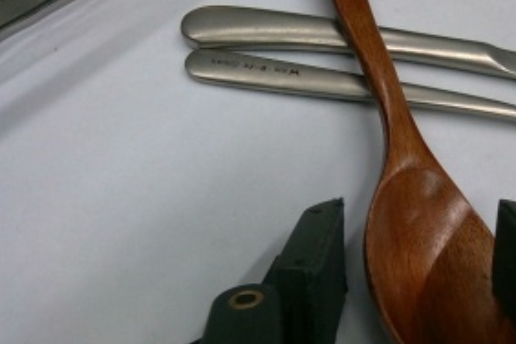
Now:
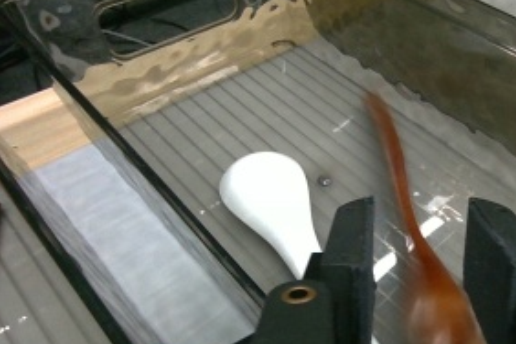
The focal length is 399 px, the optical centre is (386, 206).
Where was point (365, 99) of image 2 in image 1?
out of view
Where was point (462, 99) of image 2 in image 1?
out of view
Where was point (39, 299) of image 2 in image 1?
out of view
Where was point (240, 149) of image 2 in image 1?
out of view
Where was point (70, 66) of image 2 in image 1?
out of view
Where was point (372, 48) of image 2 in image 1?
out of view
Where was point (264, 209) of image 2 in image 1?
out of view
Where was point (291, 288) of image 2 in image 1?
on the gripper
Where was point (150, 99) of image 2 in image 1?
out of view
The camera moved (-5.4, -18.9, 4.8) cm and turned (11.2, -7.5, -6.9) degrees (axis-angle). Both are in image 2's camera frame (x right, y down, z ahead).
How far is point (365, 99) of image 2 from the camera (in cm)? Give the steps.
Match in image 1: out of view, so can't triangulate
Estimated depth: about 26.4 cm
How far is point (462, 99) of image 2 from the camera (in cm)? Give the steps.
Match in image 1: out of view, so can't triangulate
Estimated depth: about 22.7 cm
